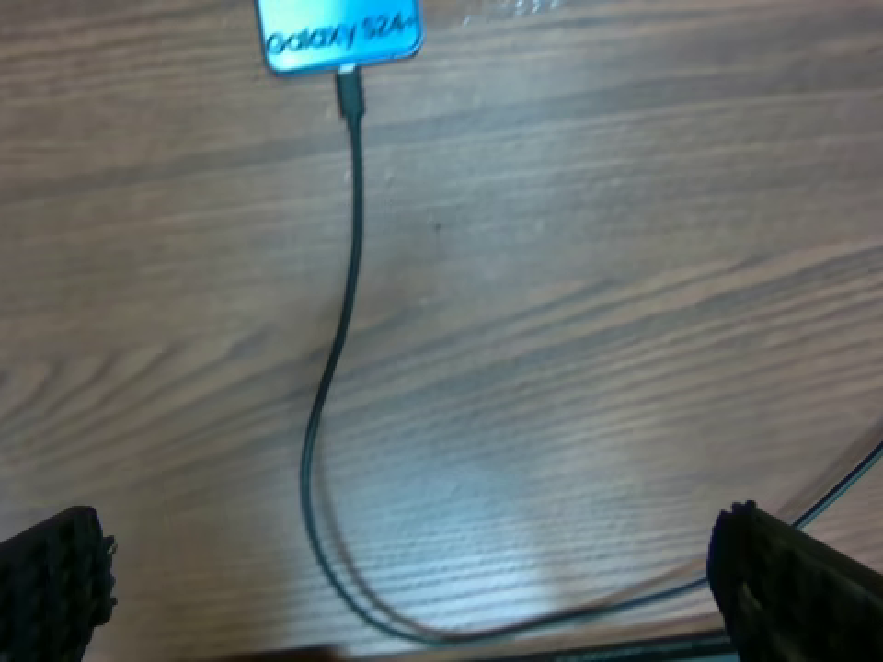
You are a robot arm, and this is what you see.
How far the fingers are from the phone? Use a full sentence.
Answer: The phone lies roughly 25.2 cm from the fingertips.
